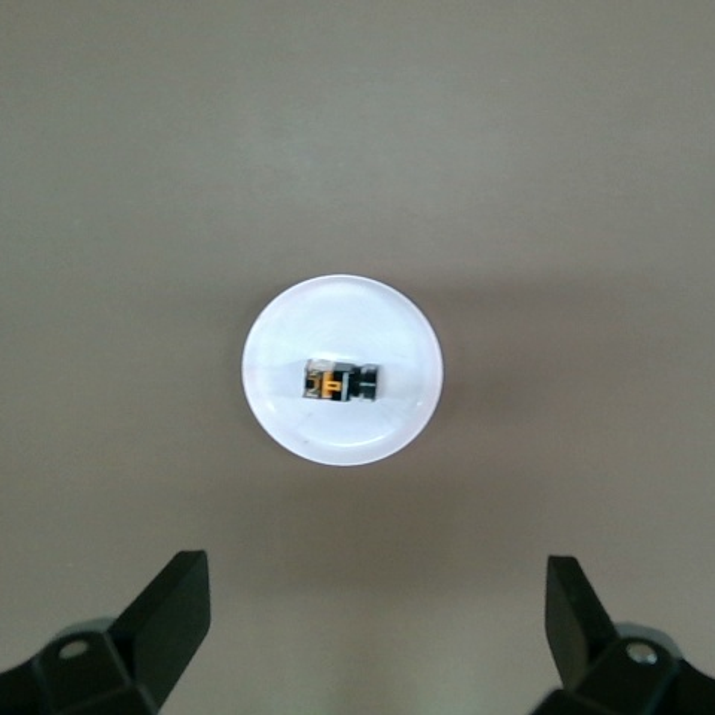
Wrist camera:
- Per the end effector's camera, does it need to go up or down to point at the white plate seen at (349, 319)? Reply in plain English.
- The gripper should go up.
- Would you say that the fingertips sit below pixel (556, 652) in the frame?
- No.
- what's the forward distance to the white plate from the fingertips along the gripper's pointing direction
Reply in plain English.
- Approx. 38.4 cm.
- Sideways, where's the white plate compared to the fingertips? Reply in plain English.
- I'd say 5.2 cm to the left.
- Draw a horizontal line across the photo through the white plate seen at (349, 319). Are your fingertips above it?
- No.
